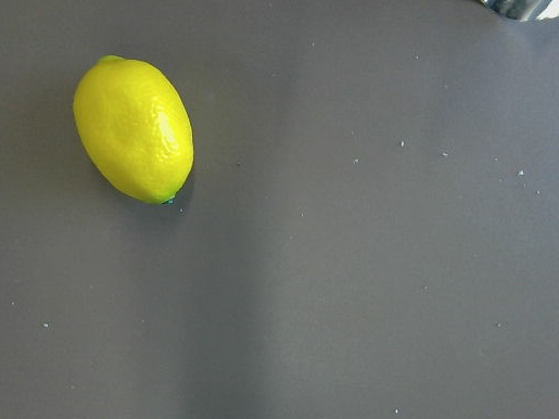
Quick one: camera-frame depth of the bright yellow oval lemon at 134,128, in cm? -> 28.7 centimetres
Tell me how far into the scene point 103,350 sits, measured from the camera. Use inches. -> 14.8 inches
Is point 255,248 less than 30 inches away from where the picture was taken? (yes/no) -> Yes
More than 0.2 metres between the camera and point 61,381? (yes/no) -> Yes
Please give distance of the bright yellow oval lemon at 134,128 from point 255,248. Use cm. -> 11.9 centimetres
